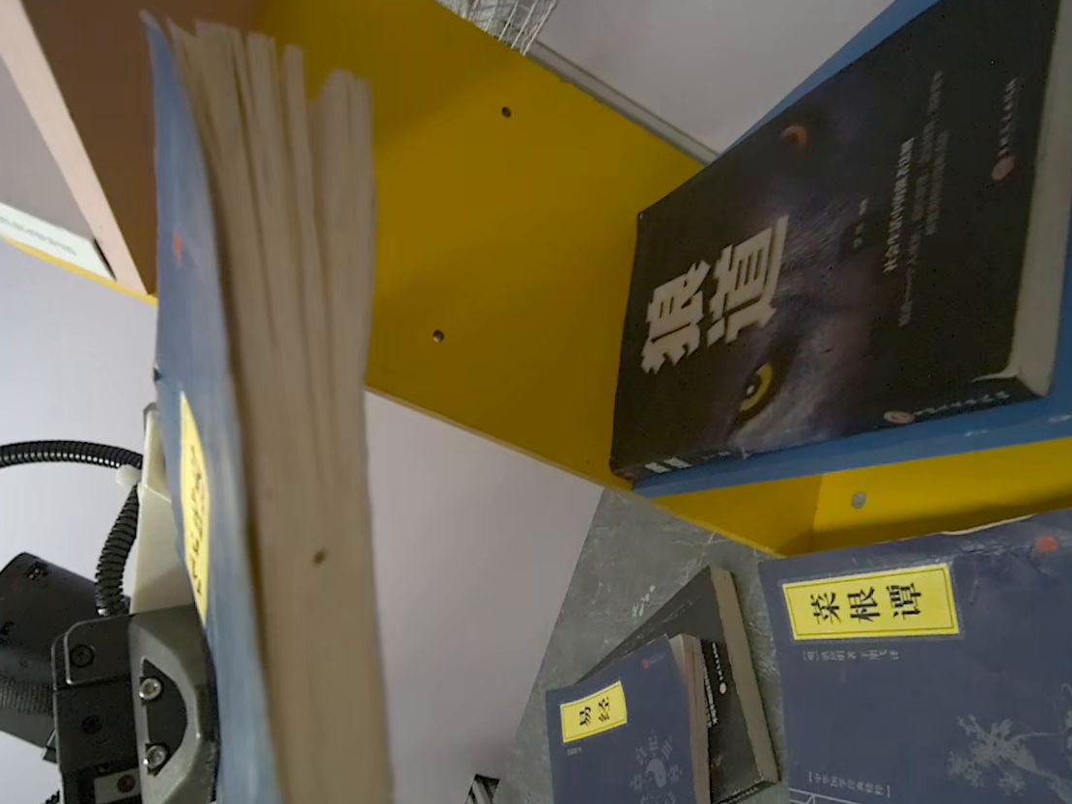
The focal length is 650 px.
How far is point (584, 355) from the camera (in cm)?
36.3
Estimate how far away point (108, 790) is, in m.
0.239
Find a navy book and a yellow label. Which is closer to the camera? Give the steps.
Navy book: at (1007, 706), depth: about 27.4 cm
Yellow label: at (897, 601), depth: about 32.1 cm
Depths: 27.4 < 32.1
Closer to the camera: navy book
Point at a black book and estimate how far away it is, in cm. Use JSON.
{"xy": [846, 276], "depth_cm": 23.5}
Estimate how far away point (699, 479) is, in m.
0.309
